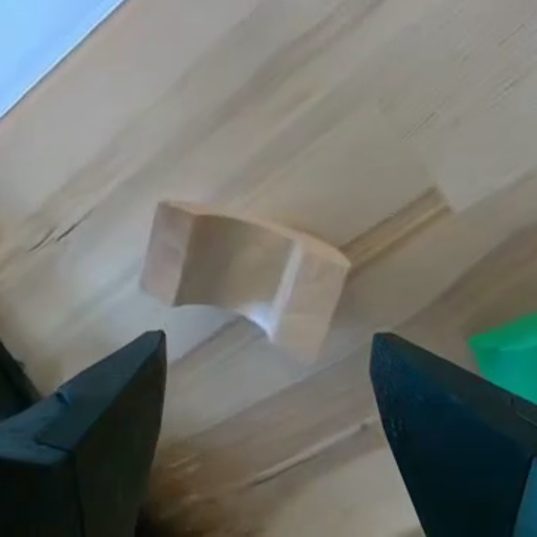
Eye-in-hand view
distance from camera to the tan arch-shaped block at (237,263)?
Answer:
154 mm
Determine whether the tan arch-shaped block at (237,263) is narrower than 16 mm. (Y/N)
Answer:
N
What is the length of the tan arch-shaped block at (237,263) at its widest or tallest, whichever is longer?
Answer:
61 mm
